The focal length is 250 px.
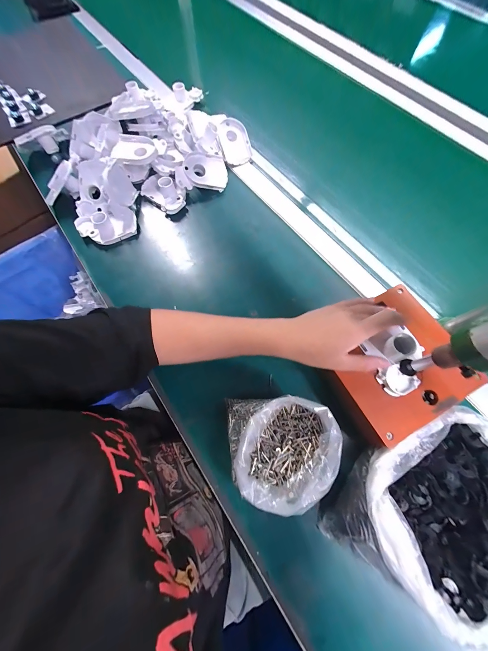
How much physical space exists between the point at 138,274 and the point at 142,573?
15.45 inches

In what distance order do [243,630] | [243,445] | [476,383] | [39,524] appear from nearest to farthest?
[39,524] → [243,445] → [476,383] → [243,630]

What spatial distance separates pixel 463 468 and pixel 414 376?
4.46 inches

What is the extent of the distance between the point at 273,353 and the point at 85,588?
0.234m

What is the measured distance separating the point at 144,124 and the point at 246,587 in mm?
877

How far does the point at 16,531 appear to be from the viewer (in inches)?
6.02

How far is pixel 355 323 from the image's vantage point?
262mm

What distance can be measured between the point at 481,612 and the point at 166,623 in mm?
313

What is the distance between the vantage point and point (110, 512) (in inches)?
7.23

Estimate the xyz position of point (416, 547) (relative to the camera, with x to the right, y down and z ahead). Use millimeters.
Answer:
(170, 219, 243)

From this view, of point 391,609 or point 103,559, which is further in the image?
point 391,609

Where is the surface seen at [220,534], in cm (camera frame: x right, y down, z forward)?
(-2.9, 25.8, 30.4)

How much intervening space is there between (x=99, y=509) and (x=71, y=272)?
0.733 m

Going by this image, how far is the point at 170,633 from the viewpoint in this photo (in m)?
0.160

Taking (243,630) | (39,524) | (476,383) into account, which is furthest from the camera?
(243,630)

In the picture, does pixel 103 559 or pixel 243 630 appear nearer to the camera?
pixel 103 559

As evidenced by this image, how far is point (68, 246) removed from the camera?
67.0cm

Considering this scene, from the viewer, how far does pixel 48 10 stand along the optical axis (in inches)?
26.93

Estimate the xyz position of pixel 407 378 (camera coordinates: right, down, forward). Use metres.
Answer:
(0.190, 0.061, 0.286)

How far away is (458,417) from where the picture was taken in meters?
0.280

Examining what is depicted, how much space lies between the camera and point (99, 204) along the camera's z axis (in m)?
0.454

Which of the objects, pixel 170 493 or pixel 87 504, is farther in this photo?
pixel 170 493

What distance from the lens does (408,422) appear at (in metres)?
0.276
